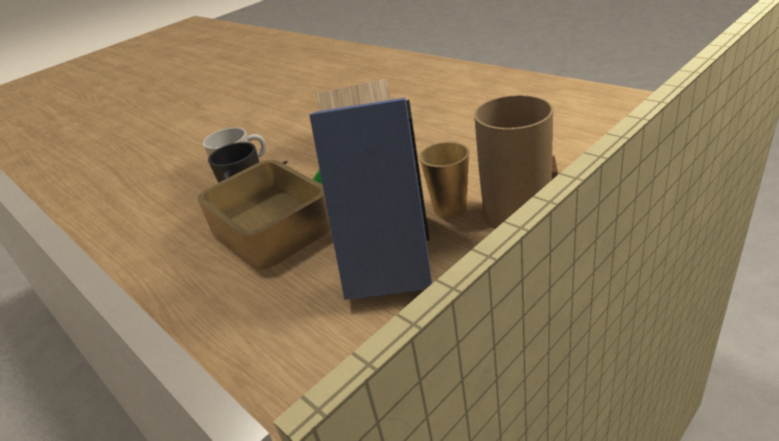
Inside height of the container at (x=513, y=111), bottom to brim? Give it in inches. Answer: 5.8 in
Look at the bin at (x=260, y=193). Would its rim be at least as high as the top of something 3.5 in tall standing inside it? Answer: no
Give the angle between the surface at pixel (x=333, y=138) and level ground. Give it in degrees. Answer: 69 degrees
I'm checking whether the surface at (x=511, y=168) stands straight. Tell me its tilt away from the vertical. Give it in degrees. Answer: 1 degree
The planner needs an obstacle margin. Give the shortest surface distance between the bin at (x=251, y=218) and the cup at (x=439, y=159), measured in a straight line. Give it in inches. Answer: 5.4 in
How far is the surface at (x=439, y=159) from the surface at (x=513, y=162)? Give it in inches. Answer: 5.7 in
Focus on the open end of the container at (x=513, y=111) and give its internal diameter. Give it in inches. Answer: 3.5 in
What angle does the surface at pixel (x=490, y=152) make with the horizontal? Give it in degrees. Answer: 90 degrees
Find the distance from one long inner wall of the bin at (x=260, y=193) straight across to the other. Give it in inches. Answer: 4.8 in
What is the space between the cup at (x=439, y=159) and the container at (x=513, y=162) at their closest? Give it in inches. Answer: 0.6 in
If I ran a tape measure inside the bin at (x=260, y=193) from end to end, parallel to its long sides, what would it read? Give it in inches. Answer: 6.2 in
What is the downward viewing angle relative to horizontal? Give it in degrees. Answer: 35 degrees
